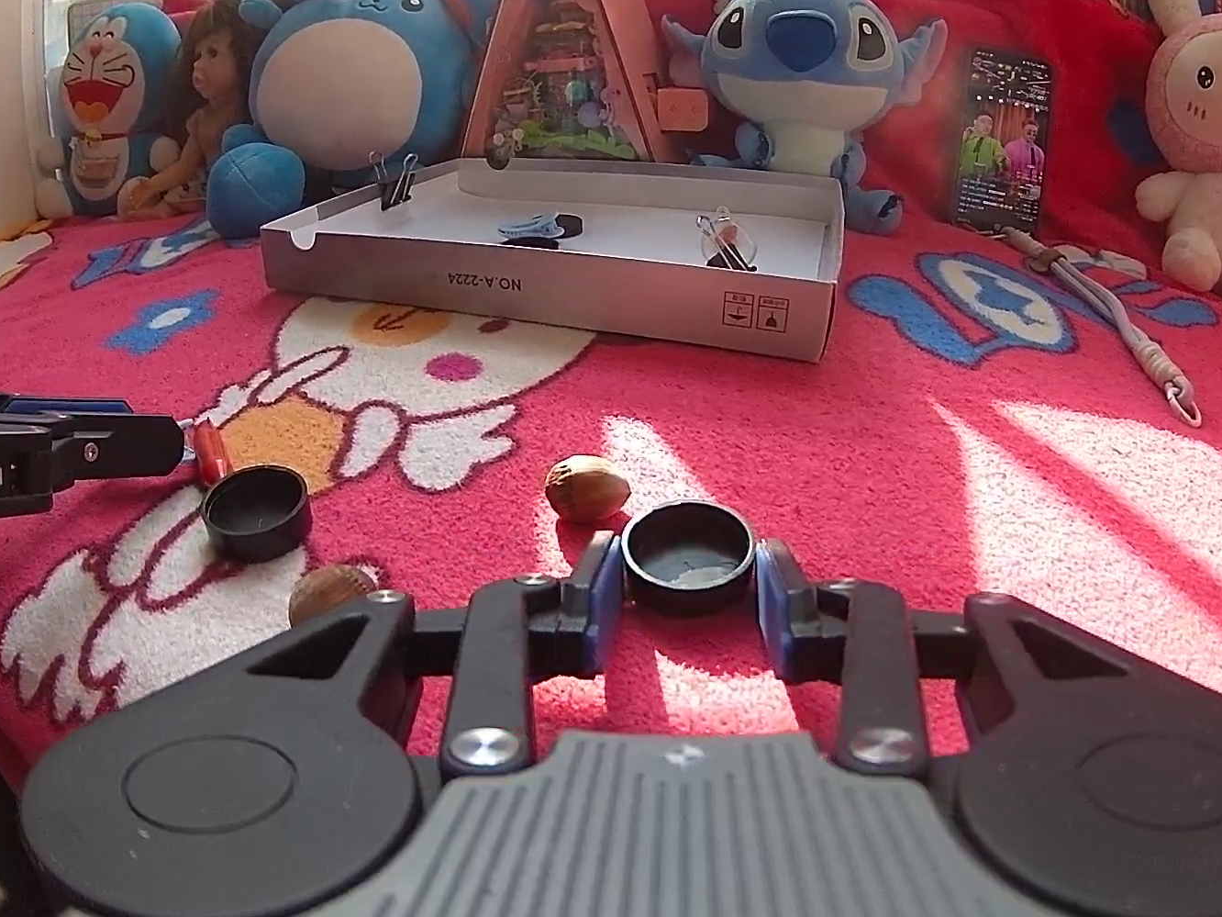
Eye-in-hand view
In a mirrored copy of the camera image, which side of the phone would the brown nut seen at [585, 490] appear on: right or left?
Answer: Right.
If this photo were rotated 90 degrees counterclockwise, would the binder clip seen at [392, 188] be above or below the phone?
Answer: Below.
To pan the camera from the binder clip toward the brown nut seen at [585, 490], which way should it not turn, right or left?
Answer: Left.
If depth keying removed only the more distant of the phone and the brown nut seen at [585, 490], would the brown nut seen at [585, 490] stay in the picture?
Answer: Yes.
